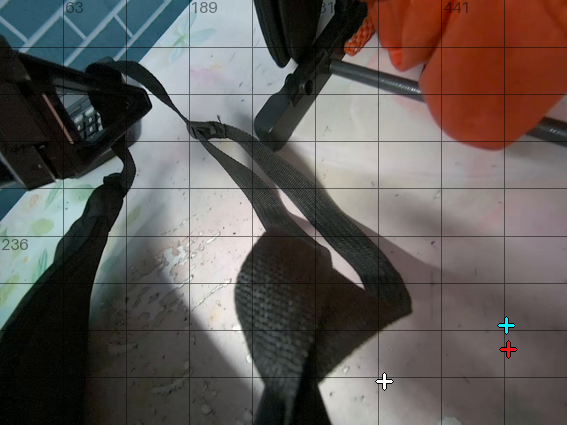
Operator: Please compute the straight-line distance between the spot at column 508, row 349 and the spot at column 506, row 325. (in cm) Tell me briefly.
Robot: Estimated: 1.2 centimeters.
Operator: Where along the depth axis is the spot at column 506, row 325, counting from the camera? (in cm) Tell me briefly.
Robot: Somewhere near 13.8 centimeters.
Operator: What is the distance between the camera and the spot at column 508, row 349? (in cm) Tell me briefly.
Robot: 13.4 centimeters or so.
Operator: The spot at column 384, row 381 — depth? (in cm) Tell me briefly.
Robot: Roughly 14.7 centimeters.
